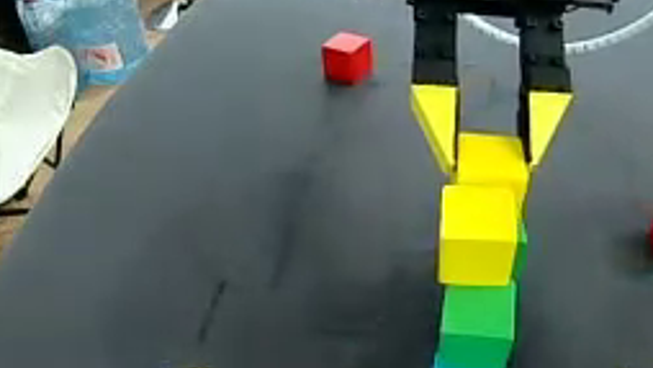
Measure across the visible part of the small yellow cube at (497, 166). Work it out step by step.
True span ≈ 3.2 cm
Edges: (458, 160), (529, 172)
Span in the image = √((529 − 458)² + (172 − 160)²) = 72 px
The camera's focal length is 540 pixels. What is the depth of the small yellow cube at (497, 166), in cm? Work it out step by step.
Depth = focal length × true span / span in the image = 540 × 3.2 / 72 = 24.0 cm
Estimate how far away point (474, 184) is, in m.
0.233
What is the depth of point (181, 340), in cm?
27.2
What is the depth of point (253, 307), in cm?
29.0
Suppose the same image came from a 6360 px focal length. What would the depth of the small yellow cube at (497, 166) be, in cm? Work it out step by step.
Depth = focal length × true span / span in the image = 6360 × 3.2 / 72 = 282.7 cm
